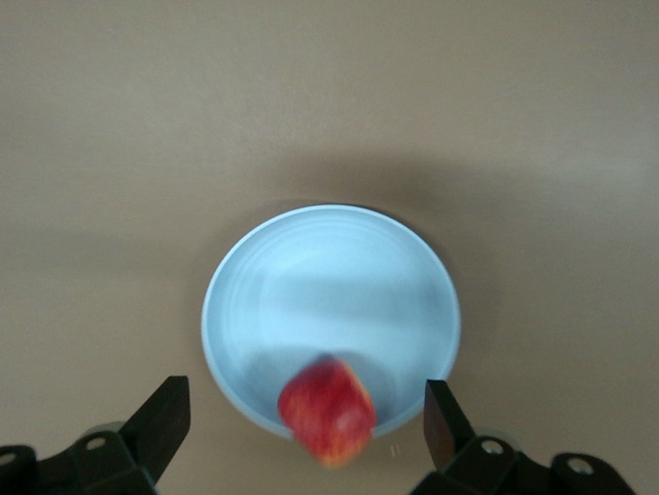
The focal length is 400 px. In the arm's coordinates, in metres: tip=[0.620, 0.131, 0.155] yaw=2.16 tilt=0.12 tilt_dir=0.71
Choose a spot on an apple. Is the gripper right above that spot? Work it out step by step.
Apple: pixel (325, 407)
Going straight down, the gripper lands at: (317, 289)
Error right in the image: about 0.006 m
Error up in the image: about -0.070 m
Image right, in the arm's axes = (cos(yaw), sin(yaw)) = (cos(2.16), sin(2.16)) = (-0.556, 0.831)
Image up, in the arm's axes = (-sin(yaw), cos(yaw)) = (-0.831, -0.556)
Move = error right * image right + error up * image up = 0.006 * (-0.556, 0.831) + (-0.070) * (-0.831, -0.556) = (0.055, 0.044) m
New position = tip + move = (0.620, 0.131) + (0.055, 0.044) = (0.675, 0.175) m
Length of the move = sqrt(0.055^2 + 0.044^2) = 0.070 m
Lined up (within 0.02 m)? 0.070 >= 0.02, so no
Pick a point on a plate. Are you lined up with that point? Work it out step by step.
Plate: pixel (337, 281)
Going straight down, the gripper lands at: (317, 289)
Error right in the image: about 0.016 m
Error up in the image: about 0.006 m
Image right, in the arm's axes = (cos(yaw), sin(yaw)) = (cos(2.16), sin(2.16)) = (-0.556, 0.831)
Image up, in the arm's axes = (-sin(yaw), cos(yaw)) = (-0.831, -0.556)
Move = error right * image right + error up * image up = 0.016 * (-0.556, 0.831) + 0.006 * (-0.831, -0.556) = (-0.014, 0.010) m
New position = tip + move = (0.620, 0.131) + (-0.014, 0.010) = (0.606, 0.141) m
Length of the move = sqrt((-0.014)^2 + 0.010^2) = 0.017 m
Lined up (within 0.02 m)? 0.017 < 0.02, so yes
